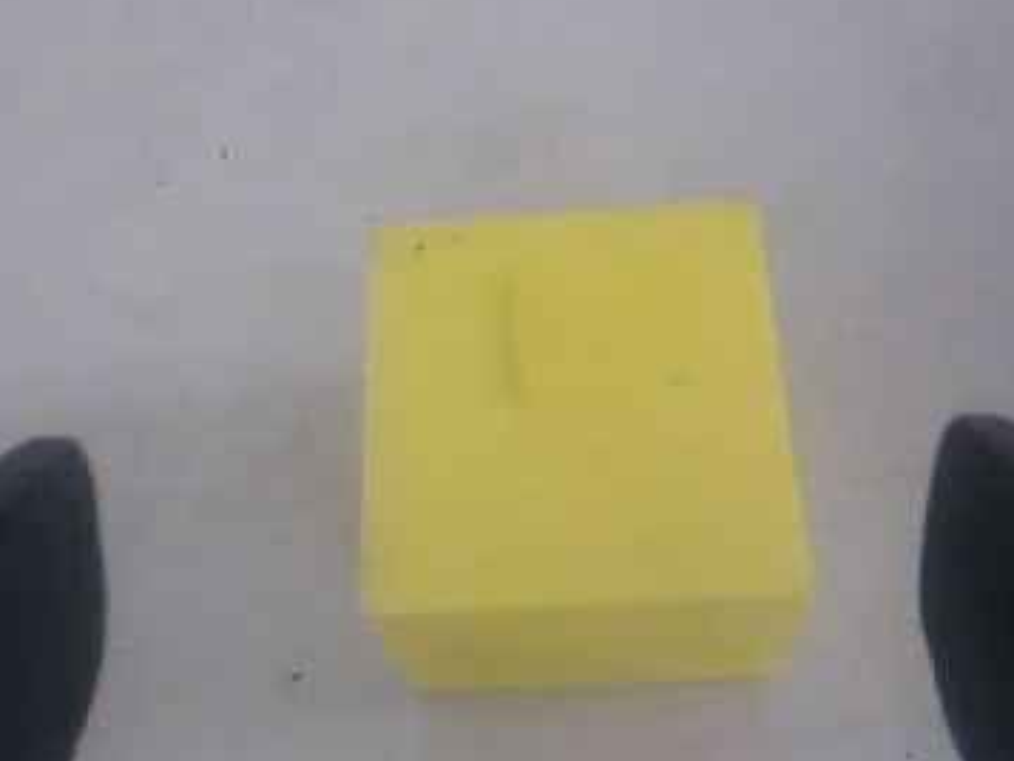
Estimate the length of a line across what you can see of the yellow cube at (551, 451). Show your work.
Physical size ≈ 5.8 cm
Opposite edges: (364, 464), (789, 436)
Size in the image = √((789 - 364)² + (464 - 436)²) = 426 px
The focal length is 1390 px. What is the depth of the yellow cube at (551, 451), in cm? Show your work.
Depth = focal length · physical size / size in the image = 1390 · 5.8 / 426 = 18.9 cm
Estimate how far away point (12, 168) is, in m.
0.294
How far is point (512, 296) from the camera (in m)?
0.203
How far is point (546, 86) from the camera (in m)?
0.298
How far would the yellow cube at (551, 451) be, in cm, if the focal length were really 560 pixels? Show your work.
Depth = focal length · physical size / size in the image = 560 · 5.8 / 426 = 7.6 cm
